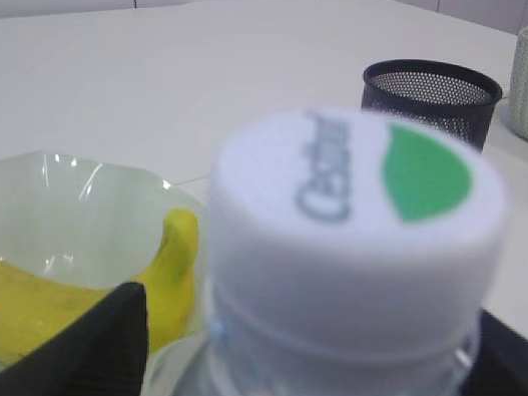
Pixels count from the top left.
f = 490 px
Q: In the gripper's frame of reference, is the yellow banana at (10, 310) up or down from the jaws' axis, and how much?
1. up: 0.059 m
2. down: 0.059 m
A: 2
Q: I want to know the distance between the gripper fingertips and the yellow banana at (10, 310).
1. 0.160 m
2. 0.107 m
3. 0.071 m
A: 1
